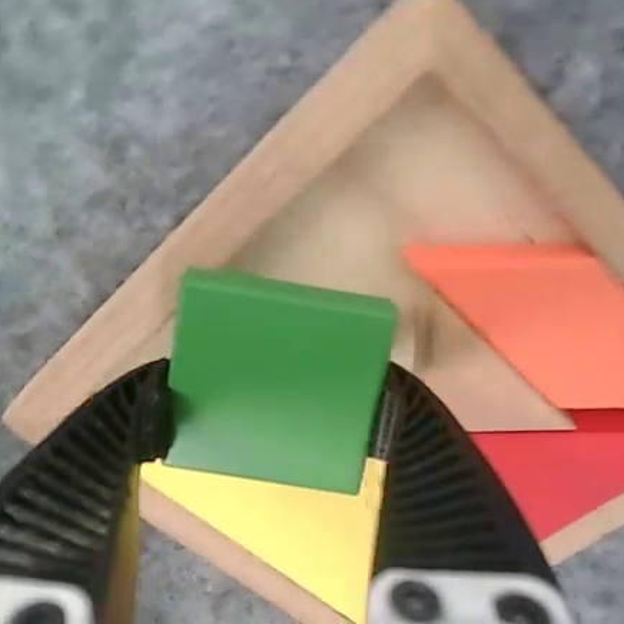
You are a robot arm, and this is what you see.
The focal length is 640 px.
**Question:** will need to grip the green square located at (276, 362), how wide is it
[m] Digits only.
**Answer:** 0.036

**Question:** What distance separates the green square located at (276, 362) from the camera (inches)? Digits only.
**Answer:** 4.3

